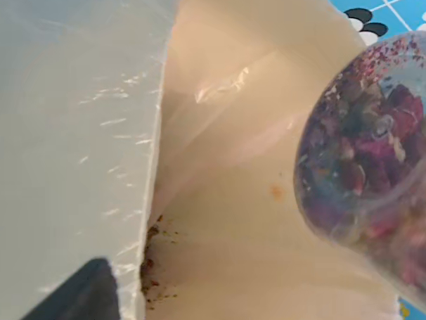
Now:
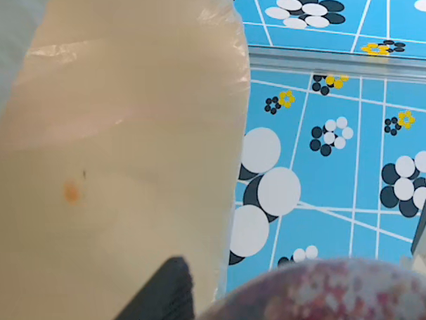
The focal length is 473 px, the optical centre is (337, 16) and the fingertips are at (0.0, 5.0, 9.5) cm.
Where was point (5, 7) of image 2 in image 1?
[145, 11]
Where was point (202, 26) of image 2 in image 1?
[321, 29]
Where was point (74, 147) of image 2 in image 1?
[267, 156]
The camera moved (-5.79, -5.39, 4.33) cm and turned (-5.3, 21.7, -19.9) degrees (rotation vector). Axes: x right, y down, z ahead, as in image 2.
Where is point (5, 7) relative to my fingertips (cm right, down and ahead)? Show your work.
Match in image 1: (145, 11)
Lens distortion: small
With the camera's turn undone = (145, 11) rotated by (5.3, -21.7, 19.9) degrees = (-89, -162)
Shift in y = -162 − 7 = -169 px
Pixels from centre = -162 − 16 = -178 px
Depth = (focal length × move down − pixels from centre × move ahead) / shift = (473 × (-5.39) − (-178) × 4.33) / (-169) = (-2549.47 − (-770.74)) / (-169) = -1778.73 / (-169) = 10.5 cm
Right of the camera = (x − centre x) × depth / focal length = (5 − 337) × 10.5 / 473 = -7.4 cm
Down from the camera = (y − centre y) × depth / focal length = (7 − 16) × 10.5 / 473 = -0.2 cm
From the fingertips = (right, down, depth) − fingertips = (-7.4, -0.2, 10.5) − (0.0, 5.0, 9.5) = (-7.4, -5.2, 1.0) cm
Between the fingers? no
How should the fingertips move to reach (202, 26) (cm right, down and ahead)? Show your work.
Match in image 1: (321, 29)
Lens distortion: small
With the camera's turn undone = (321, 29) rotated by (5.3, -21.7, 19.9) degrees = (138, -55)
Shift in y = -55 − 26 = -81 px
Pixels from centre = -55 − 16 = -71 px
Depth = (focal length × move down − pixels from centre × move ahead) / shift = (473 × (-5.39) − (-71) × 4.33) / (-81) = (-2549.47 − (-307.43)) / (-81) = -2242.04 / (-81) = 27.7 cm
Right of the camera = (x − centre x) × depth / focal length = (202 − 337) × 27.7 / 473 = -7.9 cm
Down from the camera = (y − centre y) × depth / focal length = (26 − 16) × 27.7 / 473 = 0.6 cm
From the fingertips = (right, down, depth) − fingertips = (-7.9, 0.6, 27.7) − (0.0, 5.0, 9.5) = (-7.9, -4.4, 18.2) cm
Between the fingers? no
